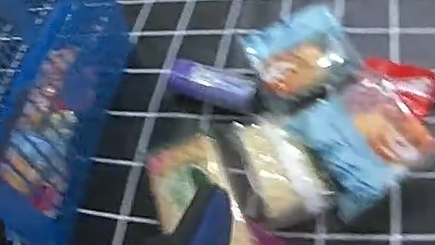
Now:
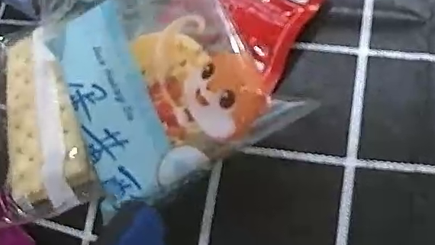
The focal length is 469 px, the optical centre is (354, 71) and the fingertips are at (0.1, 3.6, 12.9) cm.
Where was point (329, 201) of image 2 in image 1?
out of view
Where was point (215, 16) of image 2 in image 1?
[395, 104]
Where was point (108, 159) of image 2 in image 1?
[352, 177]
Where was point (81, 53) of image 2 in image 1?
[321, 127]
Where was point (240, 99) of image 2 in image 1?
[423, 142]
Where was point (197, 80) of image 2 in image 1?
[396, 135]
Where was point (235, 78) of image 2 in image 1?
[417, 133]
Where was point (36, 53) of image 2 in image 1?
[269, 133]
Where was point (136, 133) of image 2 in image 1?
[366, 163]
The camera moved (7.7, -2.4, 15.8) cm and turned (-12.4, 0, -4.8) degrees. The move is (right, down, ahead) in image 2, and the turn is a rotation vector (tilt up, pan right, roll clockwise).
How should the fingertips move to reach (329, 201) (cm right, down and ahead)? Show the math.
Match in image 1: out of view, so can't triangulate
Estimated depth ≈ 16.4 cm
Right of the camera ≈ -0.9 cm
Down from the camera ≈ 4.7 cm
Offset = (right, down, depth) − fingertips = (-0.9, 4.7, 16.4) − (0.1, 3.6, 12.9) = (-1.0, 1.1, 3.5) cm
Is that point where the fingertips would close? no
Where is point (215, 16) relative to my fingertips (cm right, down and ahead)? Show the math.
Match in image 1: (395, 104)
Lens distortion: small
Corrected for the turn = (395, 104) rotated by (12.4, 0, 4.8) degrees = (397, 5)
Shift in x = 397 − 215 = 182 px
Pixels from centre = 397 − 354 = 43 px
Depth = (focal length × move right − pixels from centre × move ahead) ÷ shift = (469 × 7.7 − 43 × 15.8) ÷ 182 = (3611.3 − 679.4) ÷ 182 = 2931.9 ÷ 182 = 16.1 cm
Right of the camera ≈ -5.0 cm
Down from the camera ≈ -2.0 cm
Offset = (right, down, depth) − fingertips = (-5.0, -2.0, 16.1) − (0.1, 3.6, 12.9) = (-5.1, -5.6, 3.2) cm
Is that point where the fingertips would close? no
